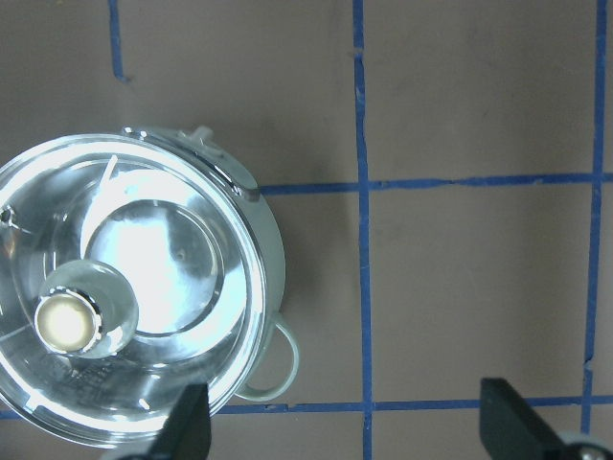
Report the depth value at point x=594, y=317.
Approximately 46.0 cm.
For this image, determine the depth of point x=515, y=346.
About 46.6 cm.
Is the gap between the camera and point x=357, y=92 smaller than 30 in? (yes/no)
yes
